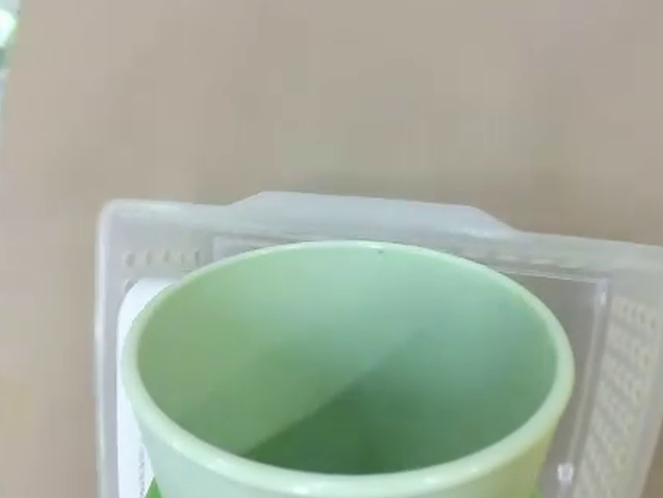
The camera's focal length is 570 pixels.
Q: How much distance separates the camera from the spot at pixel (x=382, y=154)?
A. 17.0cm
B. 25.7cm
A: B
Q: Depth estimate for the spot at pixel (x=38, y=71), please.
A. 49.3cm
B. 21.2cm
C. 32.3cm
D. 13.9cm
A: C
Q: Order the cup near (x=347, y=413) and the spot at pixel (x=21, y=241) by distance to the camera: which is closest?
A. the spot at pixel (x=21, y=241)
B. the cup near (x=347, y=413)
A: B
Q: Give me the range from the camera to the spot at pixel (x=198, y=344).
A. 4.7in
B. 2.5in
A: A
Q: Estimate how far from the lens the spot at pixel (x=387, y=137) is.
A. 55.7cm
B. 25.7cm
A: B
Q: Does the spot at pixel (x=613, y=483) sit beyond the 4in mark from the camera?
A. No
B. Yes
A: B
